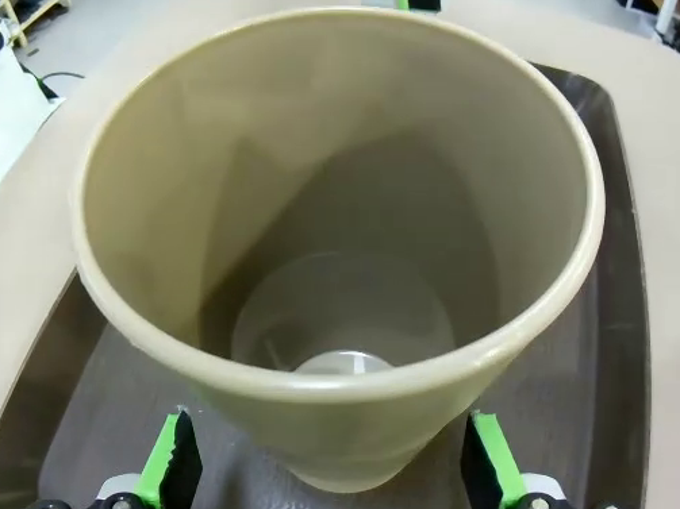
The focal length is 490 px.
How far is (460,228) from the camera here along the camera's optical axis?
115 millimetres

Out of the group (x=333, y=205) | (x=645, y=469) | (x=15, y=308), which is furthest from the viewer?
(x=15, y=308)

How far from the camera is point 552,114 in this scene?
8.2 cm

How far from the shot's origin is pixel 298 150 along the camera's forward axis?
0.381ft

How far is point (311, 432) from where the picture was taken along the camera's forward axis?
0.065m

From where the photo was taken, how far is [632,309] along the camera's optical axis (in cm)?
21.4

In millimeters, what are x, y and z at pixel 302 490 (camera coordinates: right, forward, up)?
(-16, 190, -100)

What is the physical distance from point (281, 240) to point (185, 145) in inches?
1.55

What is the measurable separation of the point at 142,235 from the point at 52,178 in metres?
0.291

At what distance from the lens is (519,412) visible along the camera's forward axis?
207mm

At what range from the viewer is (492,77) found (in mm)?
93

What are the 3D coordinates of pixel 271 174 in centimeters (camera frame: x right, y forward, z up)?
(-1.7, 11.8, 2.0)

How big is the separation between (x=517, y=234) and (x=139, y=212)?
0.076 metres

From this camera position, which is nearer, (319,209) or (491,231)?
(491,231)

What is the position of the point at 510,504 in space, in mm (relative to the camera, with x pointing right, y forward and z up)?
(37, 91, -53)

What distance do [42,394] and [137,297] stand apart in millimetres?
172

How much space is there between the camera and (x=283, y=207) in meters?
0.124

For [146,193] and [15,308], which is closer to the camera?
[146,193]

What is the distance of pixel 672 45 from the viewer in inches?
75.63

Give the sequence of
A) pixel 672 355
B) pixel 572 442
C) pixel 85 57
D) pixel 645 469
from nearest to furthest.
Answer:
pixel 645 469 → pixel 572 442 → pixel 672 355 → pixel 85 57

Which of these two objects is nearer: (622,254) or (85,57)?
(622,254)

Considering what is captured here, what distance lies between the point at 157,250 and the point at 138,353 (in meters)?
0.157

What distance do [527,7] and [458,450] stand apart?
1.488 feet
